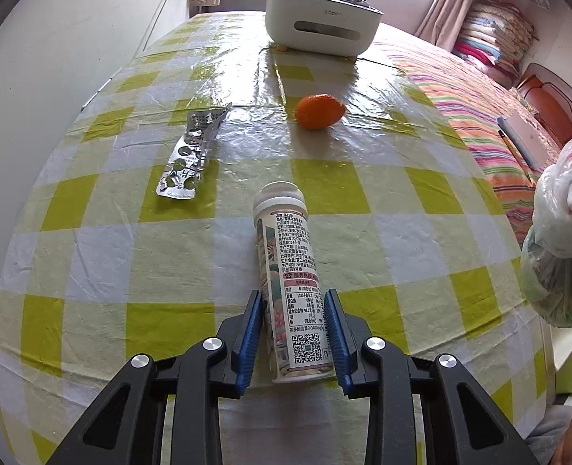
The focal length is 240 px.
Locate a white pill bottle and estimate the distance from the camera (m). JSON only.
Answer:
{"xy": [283, 233], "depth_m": 0.126}

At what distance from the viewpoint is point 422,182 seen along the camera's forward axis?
8.11 inches

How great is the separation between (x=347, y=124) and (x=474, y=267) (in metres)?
0.188

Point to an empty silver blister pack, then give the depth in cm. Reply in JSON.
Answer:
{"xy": [190, 158], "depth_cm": 17.3}

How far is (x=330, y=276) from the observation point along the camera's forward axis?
14.6cm

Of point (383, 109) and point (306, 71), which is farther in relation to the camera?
point (306, 71)

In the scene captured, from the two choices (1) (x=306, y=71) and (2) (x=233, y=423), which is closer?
(2) (x=233, y=423)

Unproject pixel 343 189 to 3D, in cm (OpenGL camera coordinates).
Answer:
(4.4, 3.4, -18.3)

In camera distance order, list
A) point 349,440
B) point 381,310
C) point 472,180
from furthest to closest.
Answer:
point 472,180 → point 381,310 → point 349,440

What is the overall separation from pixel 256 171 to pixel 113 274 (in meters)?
0.127

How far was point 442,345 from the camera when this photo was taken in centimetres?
12.8

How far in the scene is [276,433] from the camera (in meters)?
0.095

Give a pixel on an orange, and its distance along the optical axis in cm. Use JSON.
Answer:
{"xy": [319, 111], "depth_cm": 19.8}

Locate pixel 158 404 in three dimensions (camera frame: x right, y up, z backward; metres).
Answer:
(-0.044, -0.057, -0.058)

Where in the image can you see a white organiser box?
(322, 25)

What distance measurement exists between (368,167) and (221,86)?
200 mm

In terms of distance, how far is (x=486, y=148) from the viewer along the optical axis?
0.298 m

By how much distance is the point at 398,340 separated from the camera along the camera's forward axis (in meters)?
0.128

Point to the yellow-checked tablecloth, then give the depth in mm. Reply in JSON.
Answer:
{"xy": [94, 257], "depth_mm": 129}

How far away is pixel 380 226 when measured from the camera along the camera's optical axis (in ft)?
0.558

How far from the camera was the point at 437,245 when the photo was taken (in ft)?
0.554

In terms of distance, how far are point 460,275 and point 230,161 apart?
0.681ft
